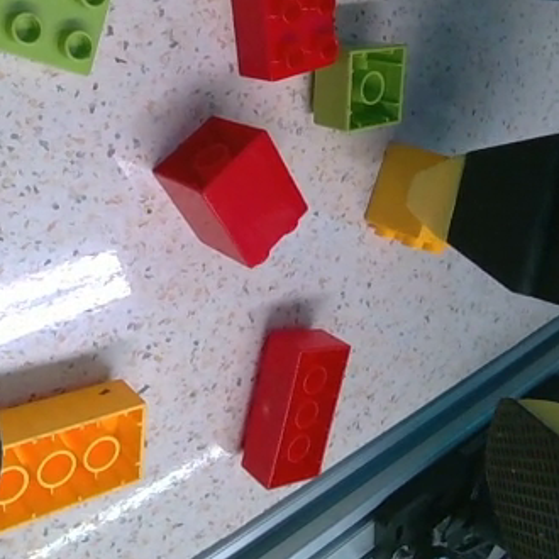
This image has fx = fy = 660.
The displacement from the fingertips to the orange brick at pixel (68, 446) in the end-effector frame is 57 mm left, 101 mm down and 86 mm forward.
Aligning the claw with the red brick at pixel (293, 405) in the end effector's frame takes 21 mm right and 134 mm down.
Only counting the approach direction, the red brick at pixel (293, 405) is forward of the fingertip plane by 138 mm.
